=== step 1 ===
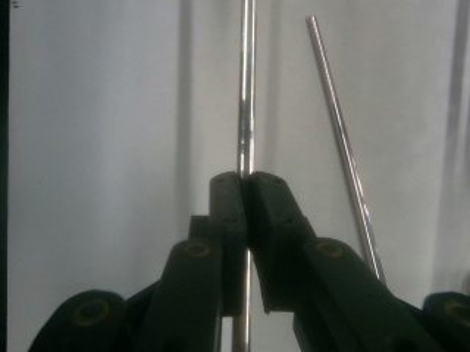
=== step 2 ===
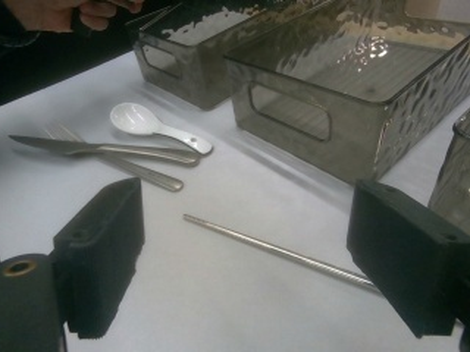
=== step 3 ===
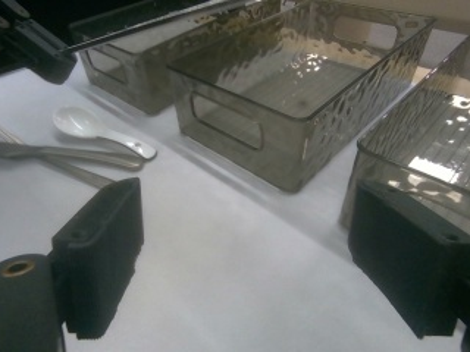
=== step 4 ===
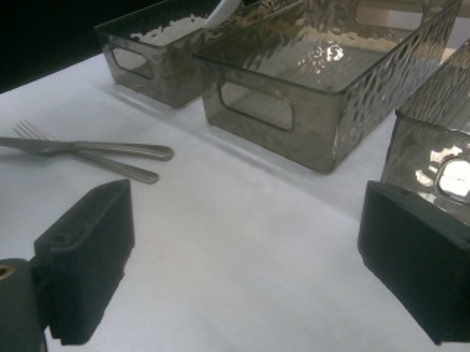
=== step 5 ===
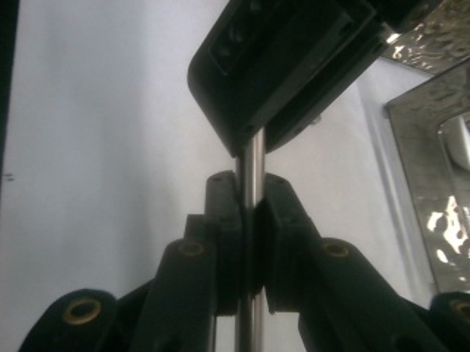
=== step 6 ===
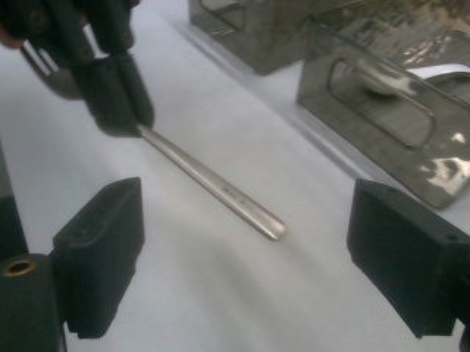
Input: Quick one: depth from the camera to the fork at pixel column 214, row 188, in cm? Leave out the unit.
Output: 14.1
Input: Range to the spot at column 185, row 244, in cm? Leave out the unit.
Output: 20.1
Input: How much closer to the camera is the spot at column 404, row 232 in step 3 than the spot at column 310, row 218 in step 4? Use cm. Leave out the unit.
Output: 16.2
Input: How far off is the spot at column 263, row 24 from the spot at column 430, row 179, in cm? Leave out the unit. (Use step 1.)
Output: 12.2
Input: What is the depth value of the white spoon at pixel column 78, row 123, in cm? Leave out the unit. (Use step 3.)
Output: 35.4
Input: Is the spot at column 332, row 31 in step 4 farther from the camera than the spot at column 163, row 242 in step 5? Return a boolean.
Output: True
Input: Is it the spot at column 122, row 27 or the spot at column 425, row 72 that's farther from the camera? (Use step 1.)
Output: spot at column 425, row 72
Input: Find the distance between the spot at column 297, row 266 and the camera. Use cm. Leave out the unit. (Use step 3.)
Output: 22.6
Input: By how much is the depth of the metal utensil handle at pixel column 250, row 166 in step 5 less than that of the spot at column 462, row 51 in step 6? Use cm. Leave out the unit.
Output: 28.9
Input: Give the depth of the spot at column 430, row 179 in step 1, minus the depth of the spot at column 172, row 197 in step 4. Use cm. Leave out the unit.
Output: -9.1
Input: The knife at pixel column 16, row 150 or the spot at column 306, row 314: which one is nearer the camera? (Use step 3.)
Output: spot at column 306, row 314
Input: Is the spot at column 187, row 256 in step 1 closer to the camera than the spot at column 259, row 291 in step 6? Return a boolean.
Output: True
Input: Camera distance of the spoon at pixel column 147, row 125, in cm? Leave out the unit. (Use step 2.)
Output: 34.9
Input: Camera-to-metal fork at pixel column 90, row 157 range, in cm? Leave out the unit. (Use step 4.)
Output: 31.9
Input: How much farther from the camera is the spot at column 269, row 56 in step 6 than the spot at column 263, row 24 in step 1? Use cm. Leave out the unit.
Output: 15.9
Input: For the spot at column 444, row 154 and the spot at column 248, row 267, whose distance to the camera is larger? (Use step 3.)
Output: spot at column 444, row 154
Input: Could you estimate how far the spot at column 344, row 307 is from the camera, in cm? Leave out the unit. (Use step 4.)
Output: 19.0
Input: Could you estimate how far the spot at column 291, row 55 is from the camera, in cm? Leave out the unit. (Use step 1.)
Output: 15.7
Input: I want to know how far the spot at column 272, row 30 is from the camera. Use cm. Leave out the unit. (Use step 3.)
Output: 39.0
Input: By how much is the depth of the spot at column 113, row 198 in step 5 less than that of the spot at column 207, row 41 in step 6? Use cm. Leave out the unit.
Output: 24.1
